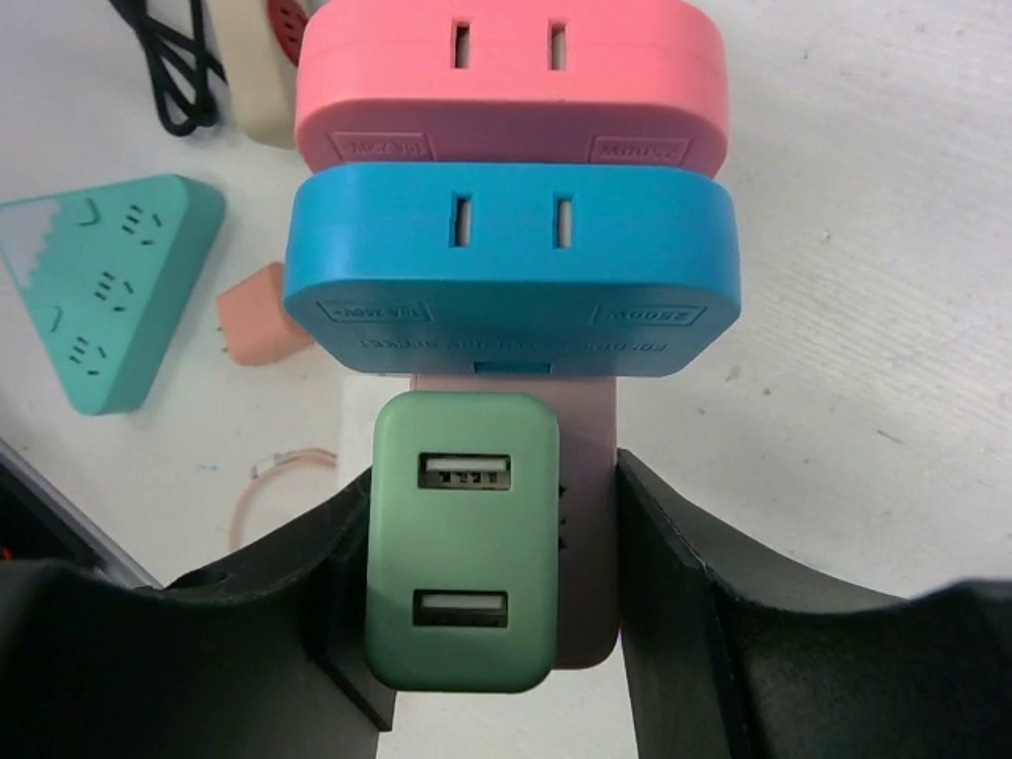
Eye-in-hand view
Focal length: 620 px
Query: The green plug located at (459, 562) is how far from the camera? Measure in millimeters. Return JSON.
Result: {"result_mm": 89}
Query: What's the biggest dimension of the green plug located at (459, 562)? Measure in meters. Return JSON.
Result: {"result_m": 0.042}
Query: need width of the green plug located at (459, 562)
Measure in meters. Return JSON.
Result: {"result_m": 0.027}
